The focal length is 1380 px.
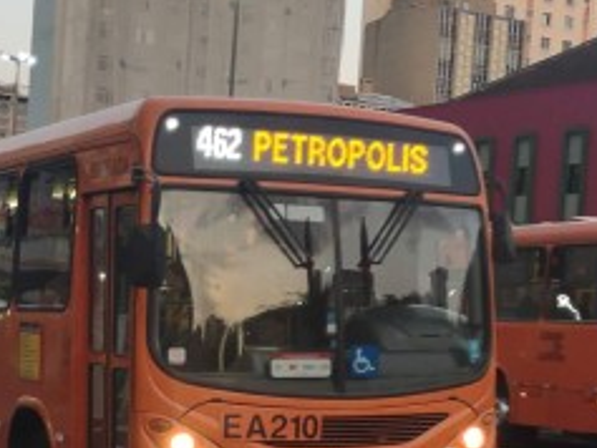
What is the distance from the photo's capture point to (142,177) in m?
8.13

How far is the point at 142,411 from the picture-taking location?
786 cm

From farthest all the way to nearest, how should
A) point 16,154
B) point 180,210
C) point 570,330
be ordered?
point 570,330 > point 16,154 > point 180,210

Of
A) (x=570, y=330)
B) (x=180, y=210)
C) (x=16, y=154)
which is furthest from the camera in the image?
(x=570, y=330)

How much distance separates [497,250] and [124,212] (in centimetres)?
243

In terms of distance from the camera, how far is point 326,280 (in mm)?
8332

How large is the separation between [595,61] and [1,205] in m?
44.6

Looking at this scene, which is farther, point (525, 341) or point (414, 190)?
point (525, 341)

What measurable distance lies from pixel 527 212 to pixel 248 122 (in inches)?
1353

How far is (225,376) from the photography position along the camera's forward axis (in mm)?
7977

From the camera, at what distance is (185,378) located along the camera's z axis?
7.90 m

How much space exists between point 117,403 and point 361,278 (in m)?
1.67

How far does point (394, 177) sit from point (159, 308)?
1790mm

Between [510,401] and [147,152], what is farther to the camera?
[510,401]

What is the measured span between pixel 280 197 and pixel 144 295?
1045 mm

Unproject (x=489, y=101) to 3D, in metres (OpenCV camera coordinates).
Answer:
(5.88, -3.75, 43.52)

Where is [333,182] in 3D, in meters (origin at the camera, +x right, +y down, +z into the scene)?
(0.21, -0.25, 8.55)

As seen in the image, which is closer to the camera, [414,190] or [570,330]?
[414,190]

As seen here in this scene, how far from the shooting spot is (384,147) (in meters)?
8.79

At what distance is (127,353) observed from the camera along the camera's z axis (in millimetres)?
8077

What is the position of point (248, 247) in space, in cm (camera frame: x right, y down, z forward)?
(-30, 14, 824)

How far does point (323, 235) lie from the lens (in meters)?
8.44

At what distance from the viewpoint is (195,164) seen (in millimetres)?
8255
